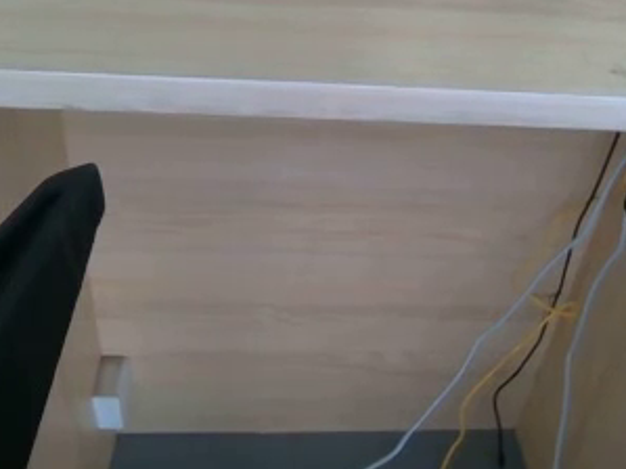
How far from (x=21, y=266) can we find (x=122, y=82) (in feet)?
0.716

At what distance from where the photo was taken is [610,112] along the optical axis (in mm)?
326

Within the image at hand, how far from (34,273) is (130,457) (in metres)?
1.204

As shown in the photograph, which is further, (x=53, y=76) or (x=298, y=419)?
(x=298, y=419)

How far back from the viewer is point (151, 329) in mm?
1091

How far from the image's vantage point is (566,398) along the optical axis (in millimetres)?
1083

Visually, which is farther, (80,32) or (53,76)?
(80,32)

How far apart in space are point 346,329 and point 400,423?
292mm

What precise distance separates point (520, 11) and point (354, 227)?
22.57 inches

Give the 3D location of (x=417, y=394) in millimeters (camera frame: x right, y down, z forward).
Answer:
(187, 290, 1231)

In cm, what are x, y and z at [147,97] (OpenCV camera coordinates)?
(-7.4, -6.1, 30.4)

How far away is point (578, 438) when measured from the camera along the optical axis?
104.6cm

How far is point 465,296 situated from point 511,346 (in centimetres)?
13.9

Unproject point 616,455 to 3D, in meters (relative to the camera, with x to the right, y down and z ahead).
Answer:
(0.423, 0.310, 0.953)

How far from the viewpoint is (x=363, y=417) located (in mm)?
1273

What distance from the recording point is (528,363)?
3.797 ft

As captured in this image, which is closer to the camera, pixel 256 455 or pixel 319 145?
pixel 319 145

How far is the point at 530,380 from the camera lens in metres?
1.188

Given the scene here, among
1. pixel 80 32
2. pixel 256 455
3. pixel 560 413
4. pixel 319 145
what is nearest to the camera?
pixel 80 32

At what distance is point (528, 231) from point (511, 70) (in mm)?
686

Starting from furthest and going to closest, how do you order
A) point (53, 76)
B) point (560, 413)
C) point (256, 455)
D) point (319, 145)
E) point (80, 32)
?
point (256, 455) → point (560, 413) → point (319, 145) → point (80, 32) → point (53, 76)

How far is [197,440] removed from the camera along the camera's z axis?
4.024 ft

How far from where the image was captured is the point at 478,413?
1242 mm
